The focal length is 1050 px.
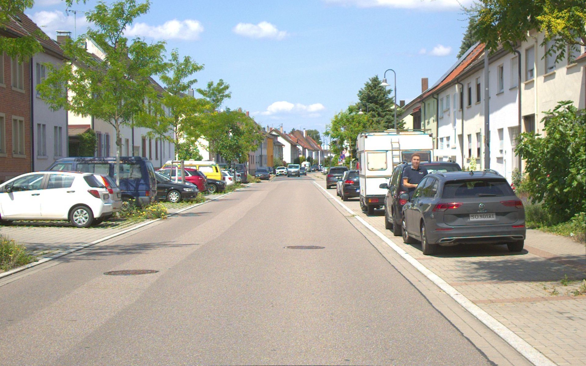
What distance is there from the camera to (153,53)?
32788 millimetres

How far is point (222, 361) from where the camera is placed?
836 centimetres

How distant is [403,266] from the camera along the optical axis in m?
17.5

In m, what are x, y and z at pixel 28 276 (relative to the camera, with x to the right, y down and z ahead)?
(-3.96, 1.45, 15.78)

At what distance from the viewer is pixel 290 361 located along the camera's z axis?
27.5ft

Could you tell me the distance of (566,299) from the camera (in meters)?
12.4

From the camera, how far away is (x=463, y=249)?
17.4 m

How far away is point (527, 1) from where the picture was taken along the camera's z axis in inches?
503

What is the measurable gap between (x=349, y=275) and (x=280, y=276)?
1066 mm

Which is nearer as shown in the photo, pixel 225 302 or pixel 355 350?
pixel 355 350

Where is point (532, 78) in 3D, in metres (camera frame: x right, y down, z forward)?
(9.82, -4.09, 42.61)

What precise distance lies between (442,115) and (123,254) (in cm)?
6037

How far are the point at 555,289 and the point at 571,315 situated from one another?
2.29 m

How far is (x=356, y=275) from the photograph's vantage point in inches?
619

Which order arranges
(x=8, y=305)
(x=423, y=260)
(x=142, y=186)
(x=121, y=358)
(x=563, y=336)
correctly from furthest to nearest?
(x=142, y=186) > (x=423, y=260) > (x=8, y=305) > (x=563, y=336) > (x=121, y=358)

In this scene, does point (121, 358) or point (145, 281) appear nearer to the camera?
point (121, 358)

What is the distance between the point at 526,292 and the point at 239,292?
11.9ft

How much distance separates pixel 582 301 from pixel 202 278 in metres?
5.50

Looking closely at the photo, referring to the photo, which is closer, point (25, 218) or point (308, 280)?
point (308, 280)

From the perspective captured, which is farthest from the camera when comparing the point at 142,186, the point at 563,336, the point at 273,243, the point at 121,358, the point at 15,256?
the point at 142,186

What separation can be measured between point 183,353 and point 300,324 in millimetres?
2094

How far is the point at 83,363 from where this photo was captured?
8300mm

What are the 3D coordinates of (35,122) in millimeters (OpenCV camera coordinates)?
(-11614, -2589, 47577)
